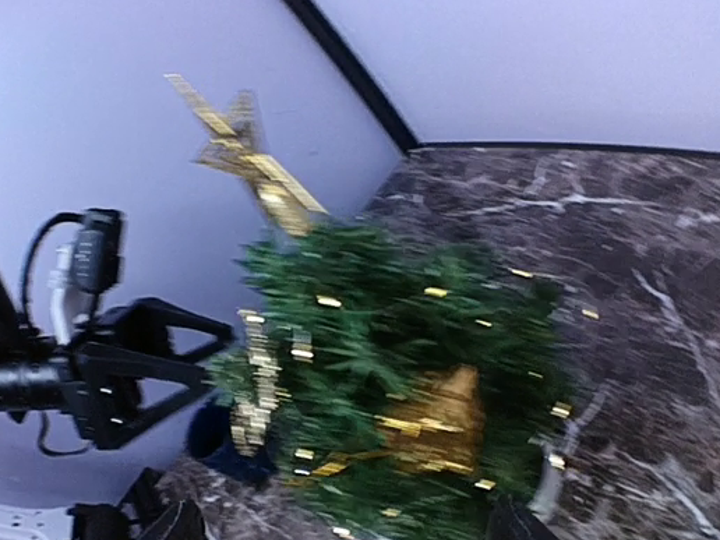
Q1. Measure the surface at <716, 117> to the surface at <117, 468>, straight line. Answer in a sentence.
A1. The distance of the surface at <716, 117> from the surface at <117, 468> is about 94.7 cm.

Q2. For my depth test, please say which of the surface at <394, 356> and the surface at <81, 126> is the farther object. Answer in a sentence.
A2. In terms of distance to the camera, between the surface at <394, 356> and the surface at <81, 126> the larger belongs to the surface at <81, 126>.

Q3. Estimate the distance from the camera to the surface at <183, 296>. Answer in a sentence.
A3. The camera sees the surface at <183, 296> at a depth of 67.3 cm.

